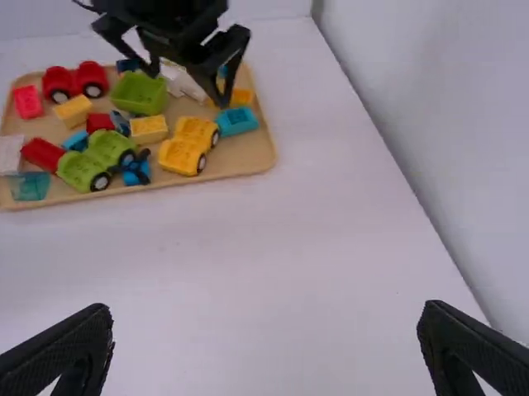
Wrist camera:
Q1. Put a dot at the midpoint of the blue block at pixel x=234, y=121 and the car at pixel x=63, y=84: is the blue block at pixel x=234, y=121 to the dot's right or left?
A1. Right.

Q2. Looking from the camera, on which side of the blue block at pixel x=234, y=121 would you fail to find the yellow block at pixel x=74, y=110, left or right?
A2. Right.

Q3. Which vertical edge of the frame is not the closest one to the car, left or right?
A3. Right.

